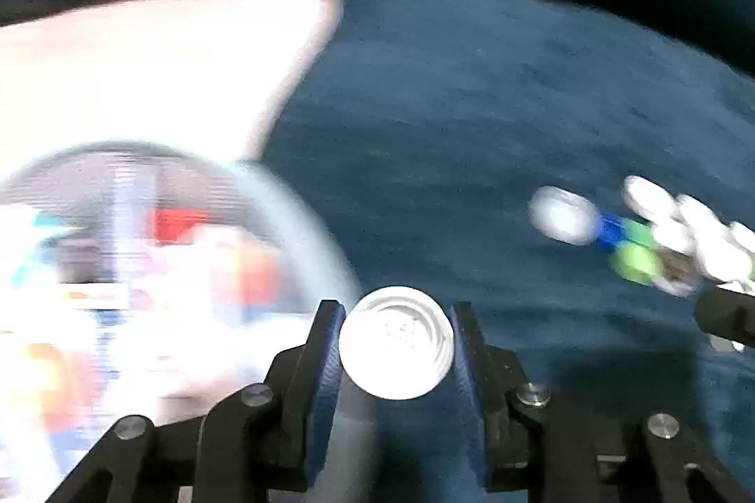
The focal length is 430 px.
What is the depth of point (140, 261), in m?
0.166
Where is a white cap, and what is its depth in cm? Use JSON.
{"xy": [396, 350], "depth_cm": 11.0}
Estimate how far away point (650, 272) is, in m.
0.270
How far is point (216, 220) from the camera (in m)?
0.218
